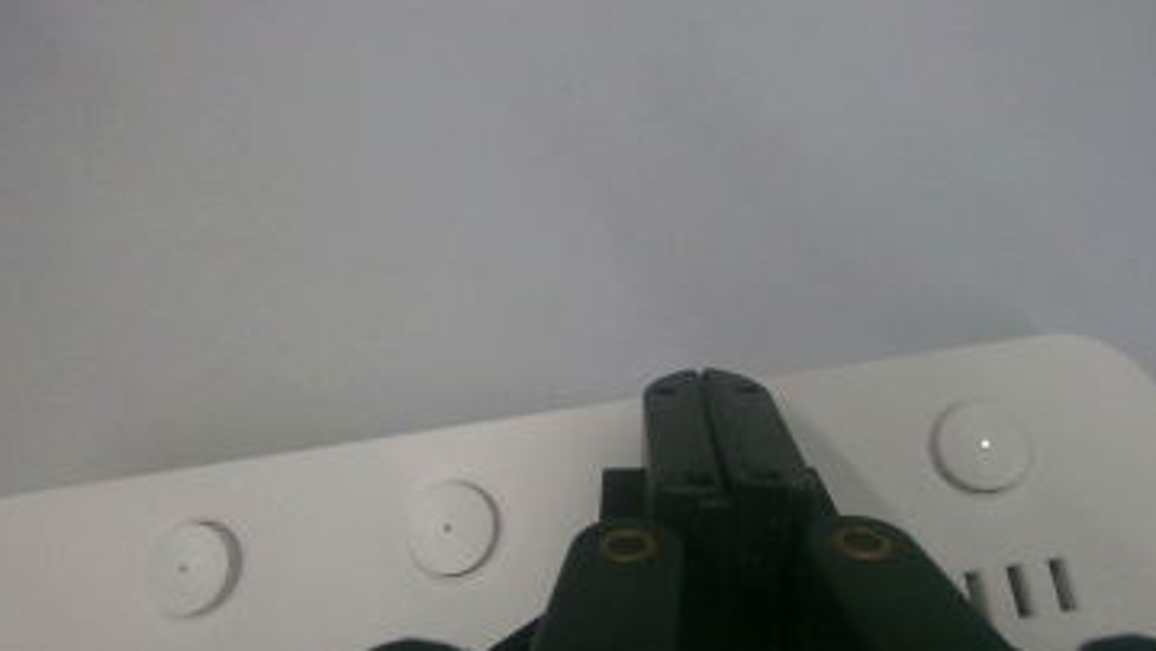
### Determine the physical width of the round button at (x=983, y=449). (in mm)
14 millimetres.

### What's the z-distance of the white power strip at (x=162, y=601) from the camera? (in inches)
4.3 inches.

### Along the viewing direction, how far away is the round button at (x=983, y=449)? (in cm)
10.8 centimetres.

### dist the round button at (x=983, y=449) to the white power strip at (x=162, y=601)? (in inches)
5.1 inches.

